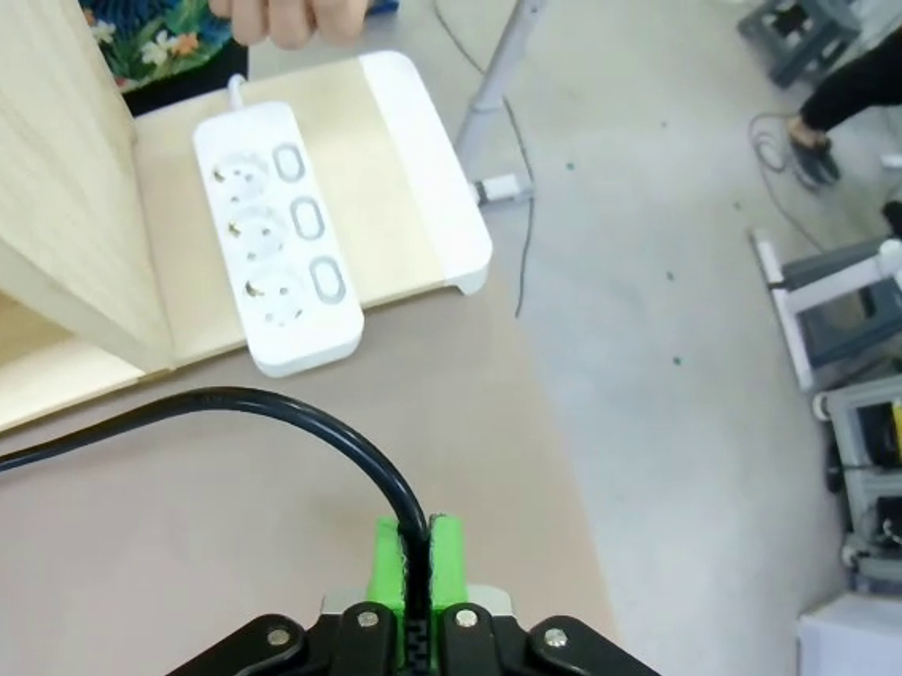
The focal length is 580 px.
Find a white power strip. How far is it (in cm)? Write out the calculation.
Pixel: (299, 309)
Edge pixels: (223, 254), (329, 221)
Size in pixels = √((329 − 223)² + (254 − 221)²) = 111 px
Real size ≈ 6.8 cm
Depth = focal length × real size / size in pixels = 580 × 6.8 / 111 = 35.5 cm
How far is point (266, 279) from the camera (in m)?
0.33
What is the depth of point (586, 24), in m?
1.61
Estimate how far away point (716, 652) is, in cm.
135.5
